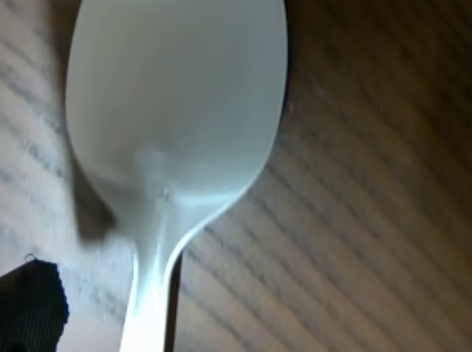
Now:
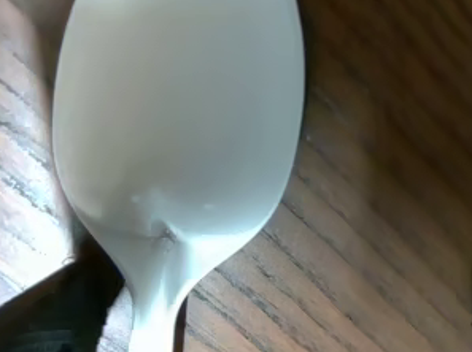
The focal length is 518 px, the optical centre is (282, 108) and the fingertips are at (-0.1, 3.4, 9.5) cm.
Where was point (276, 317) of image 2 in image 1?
[262, 279]
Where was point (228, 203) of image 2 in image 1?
[216, 165]
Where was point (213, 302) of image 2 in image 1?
[205, 260]
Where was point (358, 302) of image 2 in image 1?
[337, 263]
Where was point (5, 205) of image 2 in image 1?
[20, 167]
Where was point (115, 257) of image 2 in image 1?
[117, 215]
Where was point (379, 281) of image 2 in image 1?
[356, 244]
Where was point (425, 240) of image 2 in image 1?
[397, 205]
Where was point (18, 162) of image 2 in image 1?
[33, 128]
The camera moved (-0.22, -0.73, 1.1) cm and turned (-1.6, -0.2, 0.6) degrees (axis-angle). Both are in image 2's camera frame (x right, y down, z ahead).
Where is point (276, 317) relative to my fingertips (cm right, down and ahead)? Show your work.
In image 1: (262, 279)
Lens distortion: small
Corrected for the turn = (262, 279) rotated by (1.6, 0.2, -0.6) degrees = (266, 263)
Shift in y = 263 - 317 = -54 px
Pixels from centre = 263 - 108 = 155 px
Depth = (focal length * move down - pixels from centre * move ahead) / shift = (518 * (-0.73) - 155 * 1.1) / (-54) = (-378.14 - 170.5) / (-54) = -548.64 / (-54) = 10.2 cm
Right of the camera = (x - centre x) * depth / focal length = (276 - 282) * 10.2 / 518 = -0.1 cm
Down from the camera = (y - centre y) * depth / focal length = (317 - 108) * 10.2 / 518 = 4.1 cm
From the fingertips = (right, down, depth) - fingertips = (-0.1, 4.1, 10.2) - (-0.1, 3.4, 9.5) = (0.0, 0.7, 0.7) cm
Between the fingers? yes
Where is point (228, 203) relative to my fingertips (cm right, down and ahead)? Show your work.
In image 1: (216, 165)
Lens distortion: small
Corrected for the turn = (216, 165) rotated by (1.6, 0.2, -0.6) degrees = (219, 151)
Shift in y = 151 - 203 = -52 px
Pixels from centre = 151 - 108 = 43 px
Depth = (focal length * move down - pixels from centre * move ahead) / shift = (518 * (-0.73) - 43 * 1.1) / (-52) = (-378.14 - 47.3) / (-52) = -425.44 / (-52) = 8.2 cm
Right of the camera = (x - centre x) * depth / focal length = (228 - 282) * 8.2 / 518 = -0.9 cm
Down from the camera = (y - centre y) * depth / focal length = (203 - 108) * 8.2 / 518 = 1.5 cm
From the fingertips = (right, down, depth) - fingertips = (-0.9, 1.5, 8.2) - (-0.1, 3.4, 9.5) = (-0.8, -1.9, -1.3) cm
Between the fingers? no
